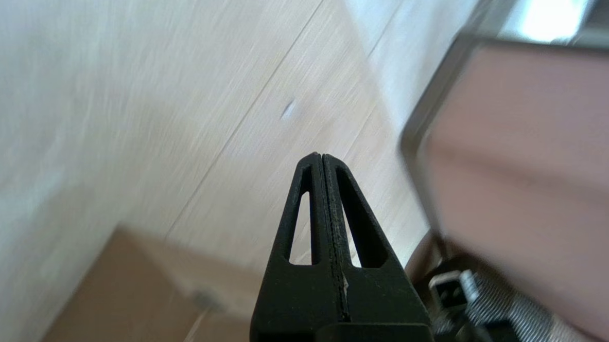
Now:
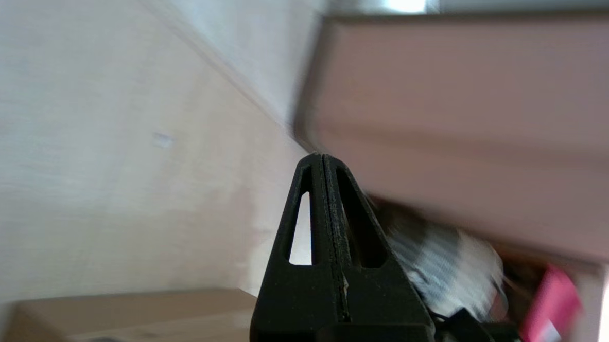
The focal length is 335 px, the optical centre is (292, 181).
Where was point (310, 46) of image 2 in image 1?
[448, 62]
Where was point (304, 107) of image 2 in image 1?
[426, 124]
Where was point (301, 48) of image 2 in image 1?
[439, 61]
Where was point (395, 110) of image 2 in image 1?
[541, 148]
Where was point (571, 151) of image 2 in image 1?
out of view
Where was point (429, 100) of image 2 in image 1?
[591, 145]
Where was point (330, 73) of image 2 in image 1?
[464, 94]
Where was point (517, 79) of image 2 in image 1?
out of view
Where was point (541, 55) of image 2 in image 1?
out of view
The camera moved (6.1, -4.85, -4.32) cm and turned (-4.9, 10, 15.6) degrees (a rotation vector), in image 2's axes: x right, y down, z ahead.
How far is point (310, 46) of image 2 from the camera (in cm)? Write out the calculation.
In image 1: (448, 62)
Lens distortion: small
With the camera's turn undone = (448, 62) rotated by (4.9, -10, -15.6) degrees = (347, 7)
Parallax in y = 7 - 46 = -39 px
Pixels from centre = 7 - 181 = -174 px
Depth = (focal length * move down - pixels from centre * move ahead) / parallax = (335 * (-4.85) - (-174) * (-4.32)) / (-39) = (-1624.75 - 751.68) / (-39) = -2376.43 / (-39) = 60.9 cm
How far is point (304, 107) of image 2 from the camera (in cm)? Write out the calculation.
In image 1: (426, 124)
Lens distortion: small
With the camera's turn undone = (426, 124) rotated by (4.9, -10, -15.6) degrees = (342, 72)
Parallax in x = 342 - 304 = 38 px
Pixels from centre = 342 - 292 = 50 px
Depth = (focal length * move right - pixels from centre * move ahead) / parallax = (335 * 6.1 - 50 * (-4.32)) / 38 = (2043.5 - (-216)) / 38 = 2259.5 / 38 = 59.5 cm
